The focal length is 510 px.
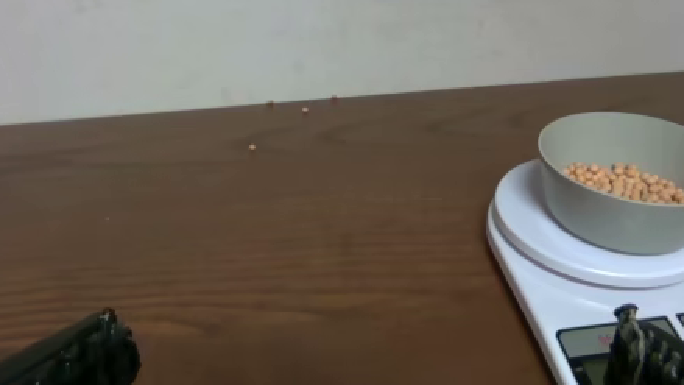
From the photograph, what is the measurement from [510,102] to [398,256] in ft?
1.01

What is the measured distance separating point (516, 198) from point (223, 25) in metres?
0.38

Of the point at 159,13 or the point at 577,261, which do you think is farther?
the point at 159,13

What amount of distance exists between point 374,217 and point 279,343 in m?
0.14

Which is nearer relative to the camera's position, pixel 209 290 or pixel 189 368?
pixel 189 368

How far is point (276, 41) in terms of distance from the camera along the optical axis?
577mm

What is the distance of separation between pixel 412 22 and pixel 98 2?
0.34 metres

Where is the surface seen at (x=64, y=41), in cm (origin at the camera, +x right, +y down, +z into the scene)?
(-30.0, -16.5, 56.0)

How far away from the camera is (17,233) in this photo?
1.390 feet

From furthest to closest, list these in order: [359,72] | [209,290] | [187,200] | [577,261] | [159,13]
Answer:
[359,72], [159,13], [187,200], [209,290], [577,261]

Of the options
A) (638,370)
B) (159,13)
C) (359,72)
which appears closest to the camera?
(638,370)

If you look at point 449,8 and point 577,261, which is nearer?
point 577,261

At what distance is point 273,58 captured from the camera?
0.59 m

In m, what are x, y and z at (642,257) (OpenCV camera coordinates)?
(0.182, 0.040, 0.296)

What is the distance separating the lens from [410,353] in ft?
0.98

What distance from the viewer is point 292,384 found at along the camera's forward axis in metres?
0.29

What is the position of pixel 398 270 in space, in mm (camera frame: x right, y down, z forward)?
(40, 54, 358)

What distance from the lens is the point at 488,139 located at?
510 mm

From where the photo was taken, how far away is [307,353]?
304 millimetres

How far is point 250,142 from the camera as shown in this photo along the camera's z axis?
0.54 metres

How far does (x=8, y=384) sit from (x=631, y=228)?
298 millimetres

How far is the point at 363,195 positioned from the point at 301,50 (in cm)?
23.2

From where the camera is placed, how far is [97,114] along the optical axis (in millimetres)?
608
